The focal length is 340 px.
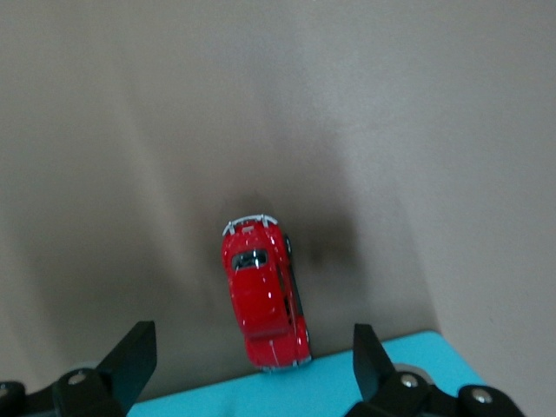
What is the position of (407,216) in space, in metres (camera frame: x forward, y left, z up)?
(0.230, -0.088, -0.005)

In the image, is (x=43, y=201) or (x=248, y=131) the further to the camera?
(x=43, y=201)

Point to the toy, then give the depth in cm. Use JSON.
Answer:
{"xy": [262, 294], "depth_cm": 21.1}

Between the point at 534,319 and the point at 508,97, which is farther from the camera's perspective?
the point at 534,319

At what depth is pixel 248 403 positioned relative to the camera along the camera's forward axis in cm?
22.8

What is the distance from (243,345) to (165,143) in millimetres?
163

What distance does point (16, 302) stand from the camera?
27.3cm

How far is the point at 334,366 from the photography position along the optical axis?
9.38 inches

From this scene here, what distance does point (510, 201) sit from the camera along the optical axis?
0.22 m

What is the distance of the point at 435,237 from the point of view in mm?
231

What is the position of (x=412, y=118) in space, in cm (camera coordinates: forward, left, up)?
(22.0, -8.7, 6.0)

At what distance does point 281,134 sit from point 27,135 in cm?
19.0

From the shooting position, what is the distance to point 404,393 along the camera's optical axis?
9.9 centimetres

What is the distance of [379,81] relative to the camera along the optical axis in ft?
0.71

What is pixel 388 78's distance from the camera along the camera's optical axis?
0.712 feet

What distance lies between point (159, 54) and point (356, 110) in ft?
0.46

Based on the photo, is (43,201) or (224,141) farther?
(43,201)

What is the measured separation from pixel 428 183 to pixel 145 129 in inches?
7.88
